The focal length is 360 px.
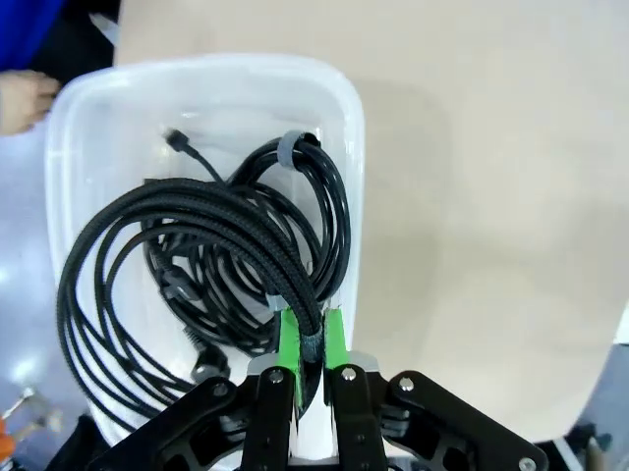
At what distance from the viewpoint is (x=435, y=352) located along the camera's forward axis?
0.34 meters

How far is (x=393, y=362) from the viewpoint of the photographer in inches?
13.65

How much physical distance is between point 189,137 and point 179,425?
25.4cm

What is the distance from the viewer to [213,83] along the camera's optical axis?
0.637 ft

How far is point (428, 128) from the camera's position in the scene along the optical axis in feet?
0.92

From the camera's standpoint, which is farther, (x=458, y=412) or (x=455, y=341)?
(x=455, y=341)

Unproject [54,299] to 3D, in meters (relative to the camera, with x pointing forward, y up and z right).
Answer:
(1.390, -0.280, -1.248)

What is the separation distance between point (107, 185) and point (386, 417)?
0.871 ft

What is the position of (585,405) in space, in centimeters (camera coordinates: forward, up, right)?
(36.4, -23.6, 39.1)

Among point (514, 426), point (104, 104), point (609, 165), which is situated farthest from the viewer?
point (514, 426)

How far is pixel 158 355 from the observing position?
0.34 metres

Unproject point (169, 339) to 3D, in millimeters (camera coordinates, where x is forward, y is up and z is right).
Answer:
(334, -99, -146)

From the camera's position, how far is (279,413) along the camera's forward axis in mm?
88

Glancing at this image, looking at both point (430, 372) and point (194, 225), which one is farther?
point (430, 372)

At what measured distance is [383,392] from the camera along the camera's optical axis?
0.332 ft

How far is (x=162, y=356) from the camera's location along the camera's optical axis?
337mm

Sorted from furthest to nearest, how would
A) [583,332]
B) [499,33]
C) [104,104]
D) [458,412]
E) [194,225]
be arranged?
[583,332], [499,33], [104,104], [194,225], [458,412]

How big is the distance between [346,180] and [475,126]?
16.6cm

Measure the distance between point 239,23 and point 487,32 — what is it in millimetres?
220

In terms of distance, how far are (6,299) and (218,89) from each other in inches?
81.87

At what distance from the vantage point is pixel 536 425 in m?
0.37

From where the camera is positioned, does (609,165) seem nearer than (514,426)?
Yes

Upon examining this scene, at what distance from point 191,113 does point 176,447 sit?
0.858 ft
